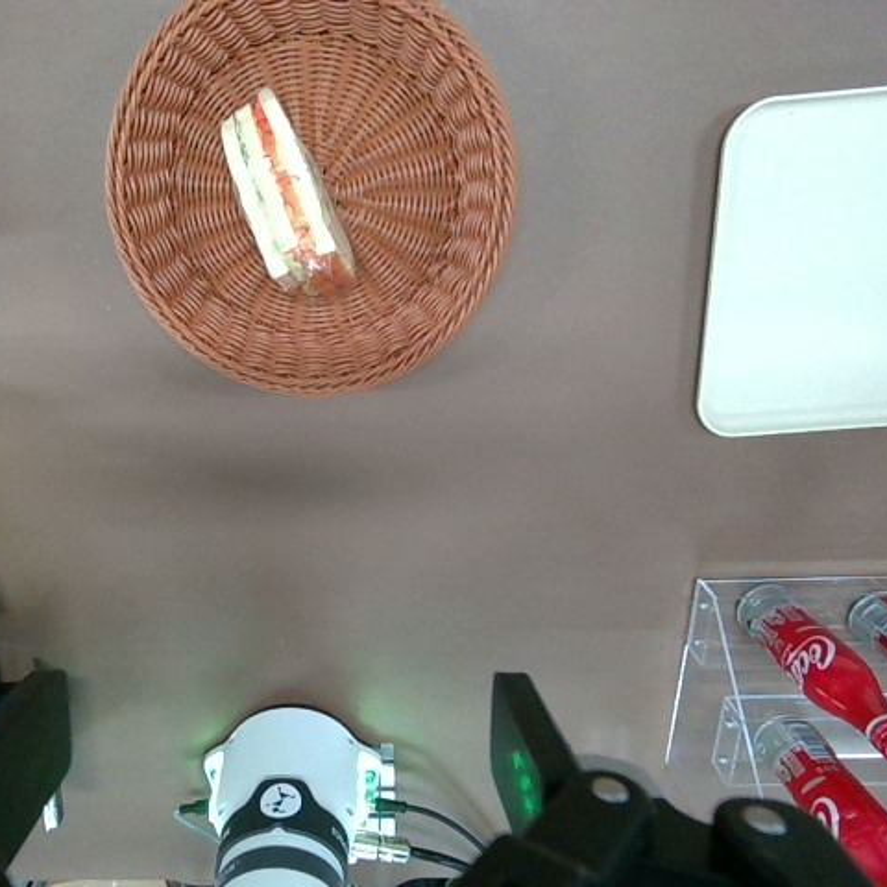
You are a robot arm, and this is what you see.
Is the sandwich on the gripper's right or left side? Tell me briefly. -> Horizontally, the sandwich is offset from the gripper to the left.
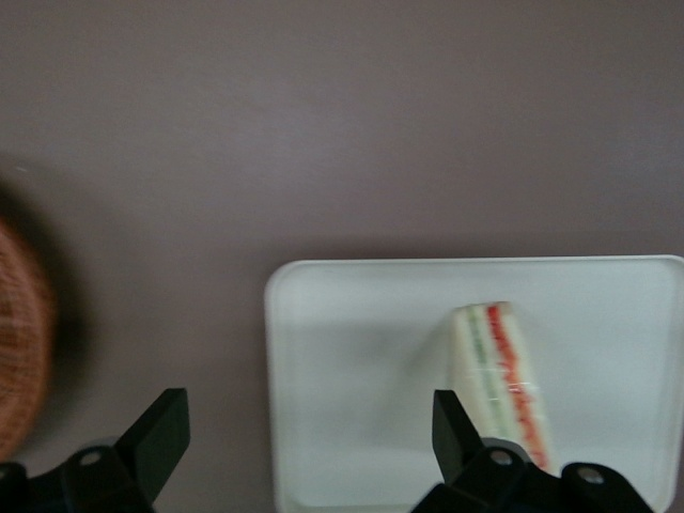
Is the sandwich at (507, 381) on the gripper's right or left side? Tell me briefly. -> Horizontally, the sandwich at (507, 381) is offset from the gripper to the right.
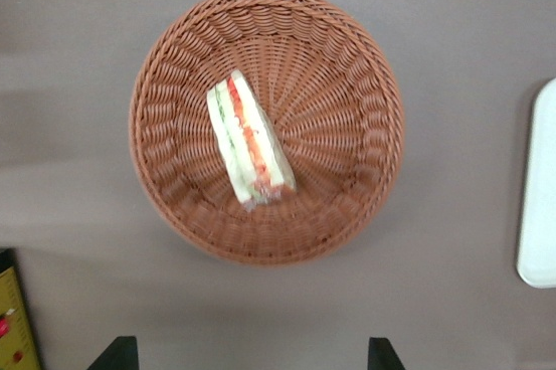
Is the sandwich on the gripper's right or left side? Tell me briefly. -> Horizontally, the sandwich is offset from the gripper to the left.
